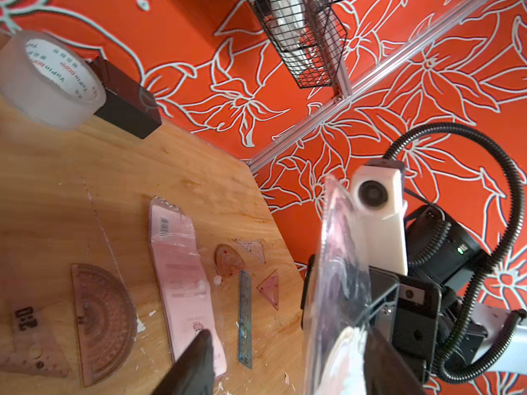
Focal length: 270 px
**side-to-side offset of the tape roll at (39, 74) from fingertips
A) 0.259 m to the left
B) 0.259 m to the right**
A) 0.259 m to the left

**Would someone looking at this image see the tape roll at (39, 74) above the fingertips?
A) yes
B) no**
A) yes

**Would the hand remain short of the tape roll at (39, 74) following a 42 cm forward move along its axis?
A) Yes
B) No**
B) No

